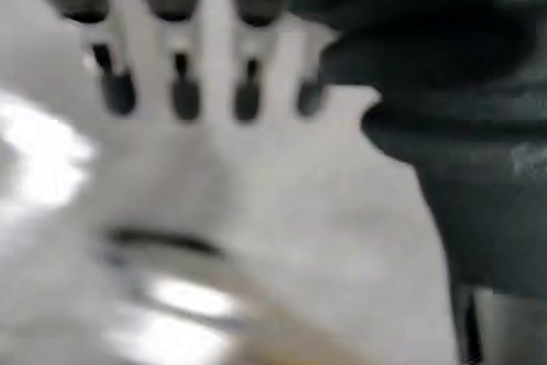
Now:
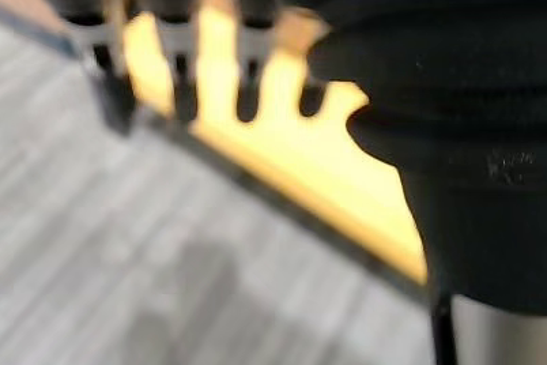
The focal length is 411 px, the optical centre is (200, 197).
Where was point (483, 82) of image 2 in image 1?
on the gripper
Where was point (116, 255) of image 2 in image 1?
[265, 164]
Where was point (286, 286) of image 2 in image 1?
hidden
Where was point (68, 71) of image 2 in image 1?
out of view
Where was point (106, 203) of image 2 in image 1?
hidden
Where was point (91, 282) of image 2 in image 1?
[242, 192]
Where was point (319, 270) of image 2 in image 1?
hidden
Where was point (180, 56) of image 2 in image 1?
on the gripper
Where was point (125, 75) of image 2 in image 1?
on the gripper
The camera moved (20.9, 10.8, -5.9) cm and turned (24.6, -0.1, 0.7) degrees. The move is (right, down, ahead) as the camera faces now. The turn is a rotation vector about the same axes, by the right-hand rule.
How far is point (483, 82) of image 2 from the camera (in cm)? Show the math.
Same point in image 1: it moves with the camera, so can't triangulate
Estimated depth ~ 5.5 cm
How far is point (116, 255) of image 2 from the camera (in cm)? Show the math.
Same point in image 1: (265, 164)
Lens distortion: small
With the camera's turn undone = (265, 164) rotated by (-24.6, 0.1, -0.7) degrees = (270, 346)
Parallax in x = 270 - 116 = 154 px
Pixels from centre = 270 - 200 = 70 px
Depth = (focal length * move right - pixels from centre * move ahead) / parallax = (411 * 20.9 - 70 * (-5.9)) / 154 = (8589.9 - (-413)) / 154 = 9002.9 / 154 = 58.5 cm
